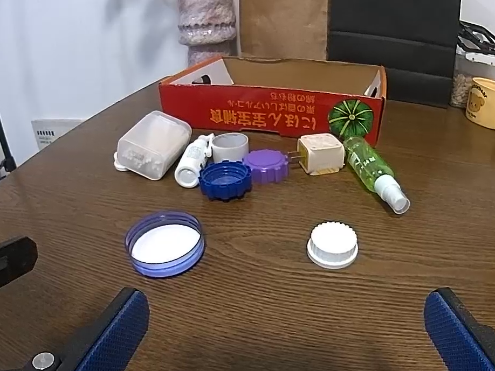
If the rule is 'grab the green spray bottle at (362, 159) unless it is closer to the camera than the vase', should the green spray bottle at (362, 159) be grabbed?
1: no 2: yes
1
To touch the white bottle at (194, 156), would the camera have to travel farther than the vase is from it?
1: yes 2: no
2
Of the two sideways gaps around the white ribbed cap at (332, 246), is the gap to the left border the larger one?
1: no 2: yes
2
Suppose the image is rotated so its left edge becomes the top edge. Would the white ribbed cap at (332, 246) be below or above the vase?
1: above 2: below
2
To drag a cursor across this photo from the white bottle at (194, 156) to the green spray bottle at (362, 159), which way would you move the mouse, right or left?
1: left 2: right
2
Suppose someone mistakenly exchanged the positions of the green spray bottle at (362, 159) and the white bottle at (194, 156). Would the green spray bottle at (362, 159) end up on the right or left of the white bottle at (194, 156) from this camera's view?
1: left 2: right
1
